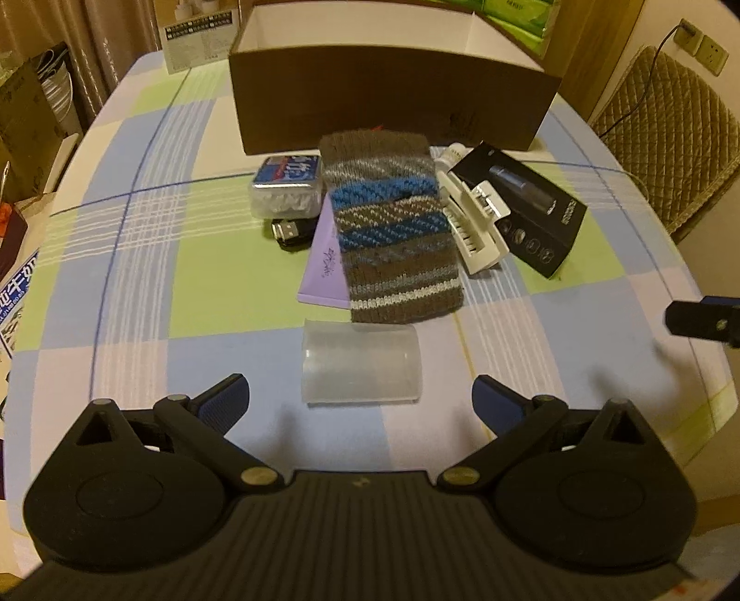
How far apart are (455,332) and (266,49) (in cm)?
28.2

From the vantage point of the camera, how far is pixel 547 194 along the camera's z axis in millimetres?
279

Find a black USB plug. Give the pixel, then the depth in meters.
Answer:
[289, 230], 0.262 meters

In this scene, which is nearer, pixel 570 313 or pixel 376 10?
pixel 570 313

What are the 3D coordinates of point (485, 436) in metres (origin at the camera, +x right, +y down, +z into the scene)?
(0.087, 0.099, 0.214)

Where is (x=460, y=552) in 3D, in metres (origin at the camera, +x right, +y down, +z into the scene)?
(0.015, 0.040, 0.040)

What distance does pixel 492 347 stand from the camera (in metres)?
0.25

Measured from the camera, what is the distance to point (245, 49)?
0.978ft

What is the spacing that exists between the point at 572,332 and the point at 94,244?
460 millimetres

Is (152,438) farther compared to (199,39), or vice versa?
(199,39)

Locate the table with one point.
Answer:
(153, 259)

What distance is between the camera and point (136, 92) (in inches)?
15.87

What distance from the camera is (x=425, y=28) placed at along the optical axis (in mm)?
418

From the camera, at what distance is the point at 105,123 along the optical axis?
14.25 inches

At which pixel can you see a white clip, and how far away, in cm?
(472, 222), 26.1 cm

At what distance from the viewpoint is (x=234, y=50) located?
9.61 inches

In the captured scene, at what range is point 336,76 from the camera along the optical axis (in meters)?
0.27

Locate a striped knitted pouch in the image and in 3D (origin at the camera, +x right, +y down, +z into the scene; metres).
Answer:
[393, 231], at (0.024, -0.045, 0.244)

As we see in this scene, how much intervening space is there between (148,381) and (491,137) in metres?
0.42

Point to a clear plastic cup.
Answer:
(361,363)

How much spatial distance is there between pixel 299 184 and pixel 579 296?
0.27 m

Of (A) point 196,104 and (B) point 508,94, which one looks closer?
(B) point 508,94

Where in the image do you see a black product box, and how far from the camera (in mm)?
(532,208), 266 mm
